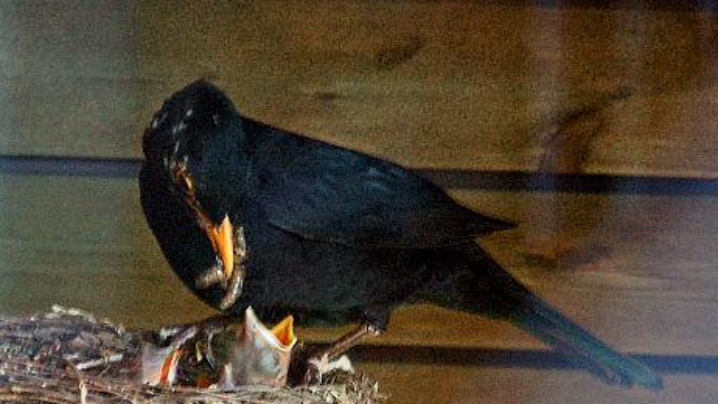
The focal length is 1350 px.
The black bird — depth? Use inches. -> I'd say 21.6 in.
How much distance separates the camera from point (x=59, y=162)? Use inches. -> I'd say 22.4 in.
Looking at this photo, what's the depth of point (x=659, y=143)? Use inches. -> The depth is 22.4 in.
